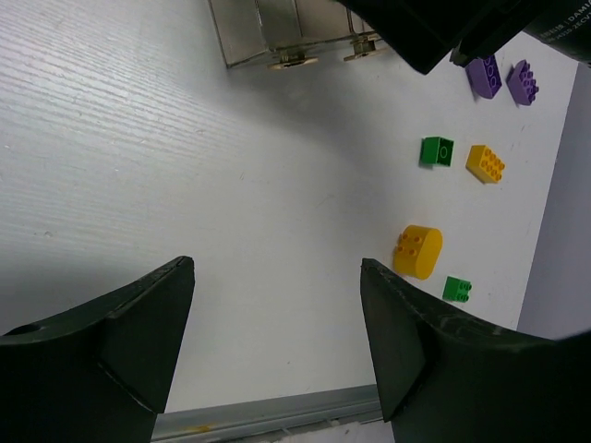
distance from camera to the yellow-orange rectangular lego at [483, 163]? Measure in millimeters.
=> about 487 millimeters
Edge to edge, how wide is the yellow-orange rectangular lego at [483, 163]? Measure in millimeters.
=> about 38 millimeters
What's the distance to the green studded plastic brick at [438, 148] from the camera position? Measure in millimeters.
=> about 418 millimeters
